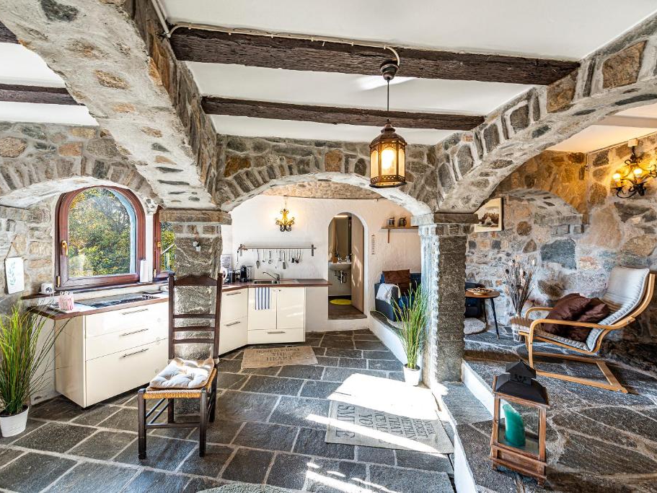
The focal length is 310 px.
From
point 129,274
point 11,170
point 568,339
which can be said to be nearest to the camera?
point 11,170

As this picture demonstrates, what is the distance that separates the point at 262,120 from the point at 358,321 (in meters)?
3.63

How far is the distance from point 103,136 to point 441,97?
2537mm

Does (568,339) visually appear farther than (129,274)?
No

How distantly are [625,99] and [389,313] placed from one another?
133 inches

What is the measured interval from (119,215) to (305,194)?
2515 millimetres

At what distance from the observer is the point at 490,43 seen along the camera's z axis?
1.44m

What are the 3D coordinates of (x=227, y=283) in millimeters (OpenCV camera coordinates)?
(-1413, 510, 4184)

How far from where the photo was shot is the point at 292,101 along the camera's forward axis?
1.99 metres

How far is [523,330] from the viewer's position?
3158 mm

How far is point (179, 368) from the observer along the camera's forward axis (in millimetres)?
2248

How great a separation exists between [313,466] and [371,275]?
3308 mm

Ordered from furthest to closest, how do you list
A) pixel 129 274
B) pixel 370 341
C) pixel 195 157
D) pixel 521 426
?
pixel 370 341
pixel 129 274
pixel 195 157
pixel 521 426

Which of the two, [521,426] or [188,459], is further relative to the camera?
[188,459]

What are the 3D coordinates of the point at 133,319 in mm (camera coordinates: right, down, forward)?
(-1881, 698, 2851)

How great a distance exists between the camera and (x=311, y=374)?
131 inches

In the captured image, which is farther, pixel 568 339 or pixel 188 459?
pixel 568 339

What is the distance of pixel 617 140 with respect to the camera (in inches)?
128

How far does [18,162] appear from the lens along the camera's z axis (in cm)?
226

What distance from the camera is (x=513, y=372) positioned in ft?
4.75

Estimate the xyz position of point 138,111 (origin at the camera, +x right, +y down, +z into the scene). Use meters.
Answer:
(-0.87, -0.62, 1.36)

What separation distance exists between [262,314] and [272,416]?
1.73m

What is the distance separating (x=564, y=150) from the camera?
3.65 metres
